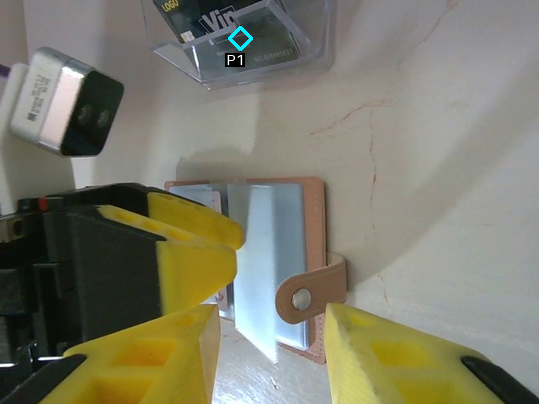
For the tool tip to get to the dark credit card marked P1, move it 1.8 centimetres to the left, 7.1 centimetres up and 13.3 centimetres forward.
